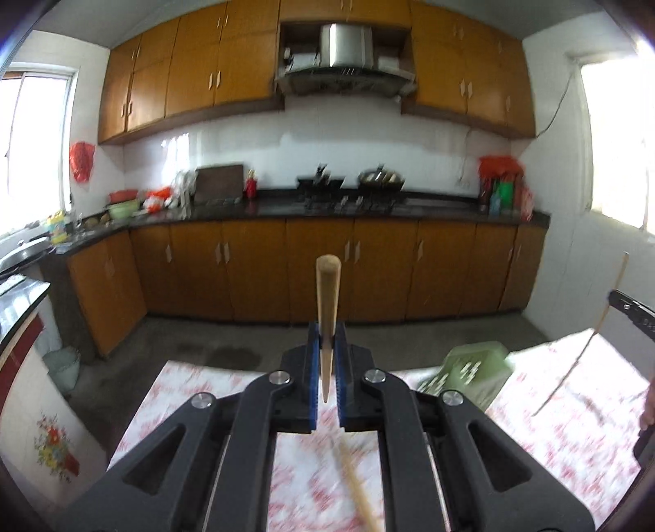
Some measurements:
Question: Tell me how far into the scene the point at [152, 324] sits, measured from the camera. Tell me briefly.
Answer: Approximately 1.54 m.

Question: How much distance separates the camera from the point at [509, 380]? Tell me briefly.
Answer: Somewhere near 0.39 m.

Question: Depth-wise, the point at [501, 187] or the point at [441, 103]: which comes first? Tell me briefly.
Answer: Closer: the point at [441, 103]

